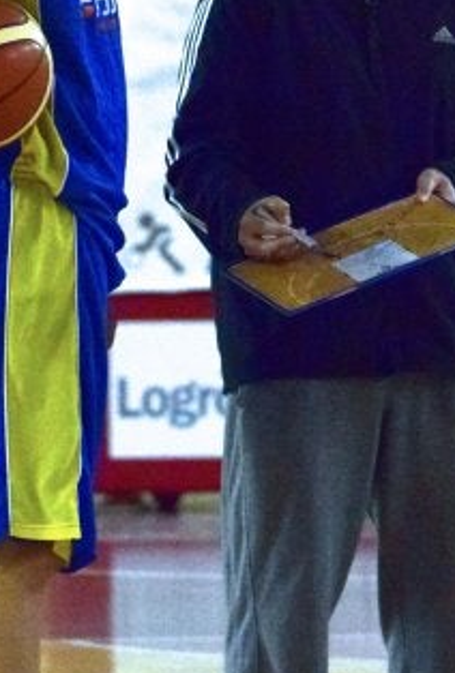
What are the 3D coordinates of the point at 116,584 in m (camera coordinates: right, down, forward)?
(-0.30, 0.66, 16.08)

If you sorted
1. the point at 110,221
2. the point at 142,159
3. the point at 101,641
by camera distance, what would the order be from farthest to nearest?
the point at 142,159
the point at 101,641
the point at 110,221

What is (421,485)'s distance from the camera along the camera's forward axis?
27.1ft

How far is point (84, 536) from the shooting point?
794cm

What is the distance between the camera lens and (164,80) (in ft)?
62.0

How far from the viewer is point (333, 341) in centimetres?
816

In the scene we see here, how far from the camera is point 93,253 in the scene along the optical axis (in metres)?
7.98

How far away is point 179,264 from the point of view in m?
19.2

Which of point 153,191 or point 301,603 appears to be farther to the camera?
point 153,191

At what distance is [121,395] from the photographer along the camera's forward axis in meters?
19.4

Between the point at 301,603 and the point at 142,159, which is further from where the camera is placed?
the point at 142,159

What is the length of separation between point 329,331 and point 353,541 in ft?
1.09

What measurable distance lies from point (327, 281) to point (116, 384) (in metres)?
11.5

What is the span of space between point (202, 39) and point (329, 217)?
0.99ft

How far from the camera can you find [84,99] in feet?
26.3

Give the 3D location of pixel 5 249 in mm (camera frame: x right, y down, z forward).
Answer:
(-291, -114, 7866)

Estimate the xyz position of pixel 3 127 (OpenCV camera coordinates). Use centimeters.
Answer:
(-29, -27, 777)

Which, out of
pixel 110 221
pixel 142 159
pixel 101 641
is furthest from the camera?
pixel 142 159

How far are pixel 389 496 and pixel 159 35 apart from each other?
10.8 metres

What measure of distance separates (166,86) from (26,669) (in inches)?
435

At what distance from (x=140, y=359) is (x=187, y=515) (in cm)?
73

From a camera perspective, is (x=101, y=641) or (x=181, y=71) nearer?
(x=181, y=71)

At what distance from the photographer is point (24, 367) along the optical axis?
7.86 metres
